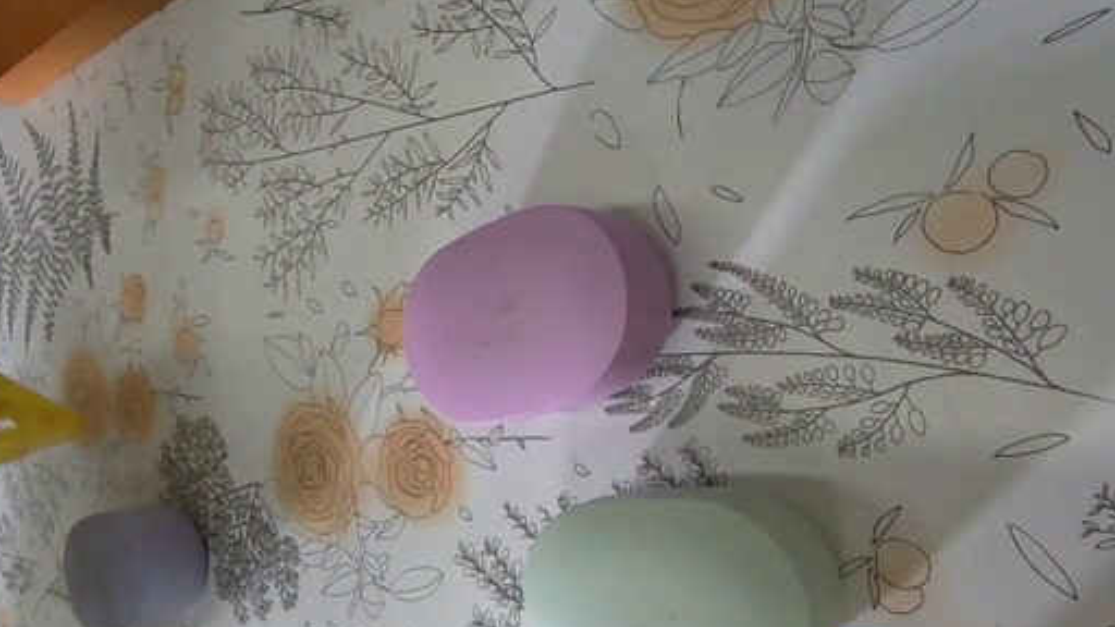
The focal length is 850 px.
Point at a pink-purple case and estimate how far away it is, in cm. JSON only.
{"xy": [538, 310], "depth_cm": 16.5}
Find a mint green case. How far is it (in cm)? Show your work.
Position in the image: (682, 604)
Opposite edges: (523, 620), (843, 601)
Size in the image = √((843 − 523)² + (620 − 601)²) = 321 px
Physical size ≈ 6.1 cm
Depth = focal length × physical size / size in the image = 850 × 6.1 / 321 = 16.2 cm
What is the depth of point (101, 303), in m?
0.33
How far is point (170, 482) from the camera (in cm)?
30.1
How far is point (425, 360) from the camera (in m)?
0.19
